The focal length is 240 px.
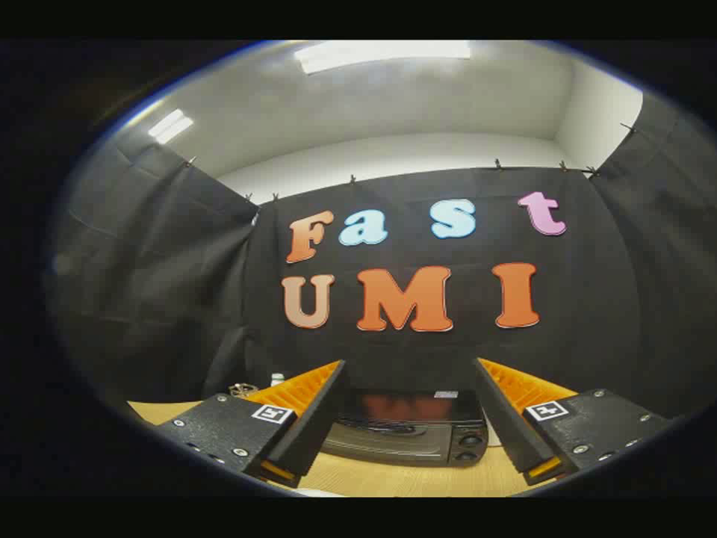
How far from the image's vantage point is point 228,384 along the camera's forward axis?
1.127 metres

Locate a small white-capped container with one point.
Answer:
(277, 379)

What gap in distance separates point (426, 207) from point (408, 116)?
150.0 cm

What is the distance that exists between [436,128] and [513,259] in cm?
186.6

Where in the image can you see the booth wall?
[150, 299]

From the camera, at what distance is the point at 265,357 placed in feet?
3.982

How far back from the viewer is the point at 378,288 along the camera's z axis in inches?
41.51

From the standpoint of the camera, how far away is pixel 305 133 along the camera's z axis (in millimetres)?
2048

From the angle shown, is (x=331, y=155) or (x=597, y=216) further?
(x=331, y=155)

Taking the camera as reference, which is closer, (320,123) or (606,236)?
(606,236)

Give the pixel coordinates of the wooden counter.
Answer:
(389, 478)

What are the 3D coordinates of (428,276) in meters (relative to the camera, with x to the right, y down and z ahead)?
(0.288, 0.037, 0.982)

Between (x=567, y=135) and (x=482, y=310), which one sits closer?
(x=482, y=310)

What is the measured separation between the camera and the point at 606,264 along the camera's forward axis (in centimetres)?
66.1

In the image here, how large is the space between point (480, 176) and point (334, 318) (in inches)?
41.82

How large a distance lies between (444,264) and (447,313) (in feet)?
0.776

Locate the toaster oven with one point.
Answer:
(408,433)

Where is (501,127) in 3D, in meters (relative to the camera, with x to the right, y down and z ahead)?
(1.300, -1.666, 1.720)

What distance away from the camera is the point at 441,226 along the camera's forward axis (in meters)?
1.022

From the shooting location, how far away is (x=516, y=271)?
33.18 inches

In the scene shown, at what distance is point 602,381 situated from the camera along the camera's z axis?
526 mm
